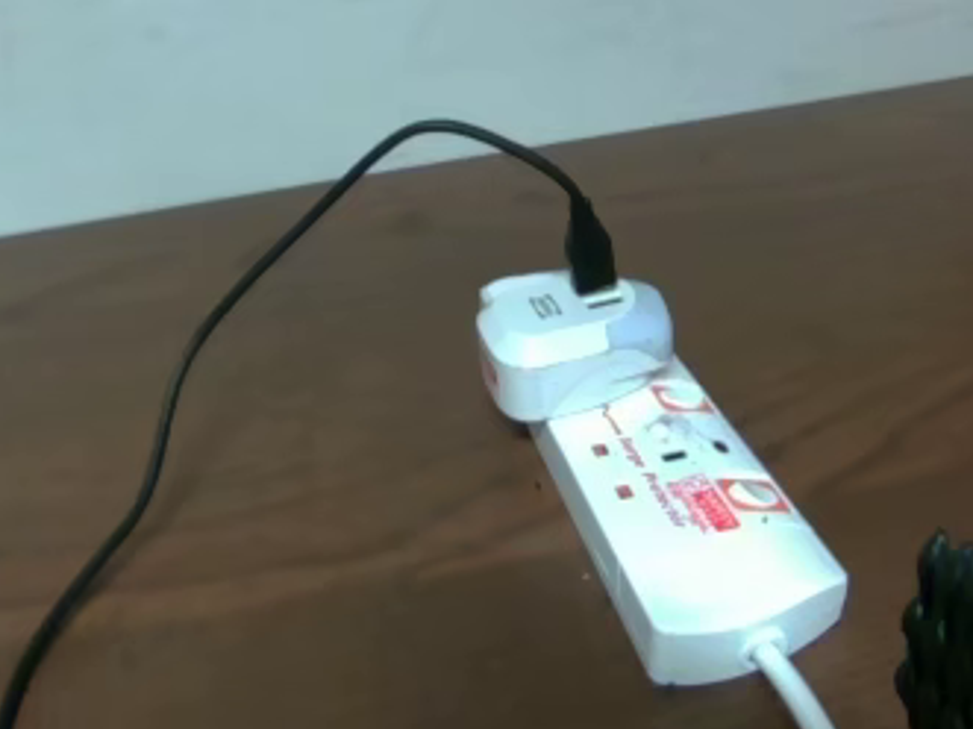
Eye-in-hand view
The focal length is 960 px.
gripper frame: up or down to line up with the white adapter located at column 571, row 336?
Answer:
Down.
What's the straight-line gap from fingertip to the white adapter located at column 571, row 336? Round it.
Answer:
25cm.
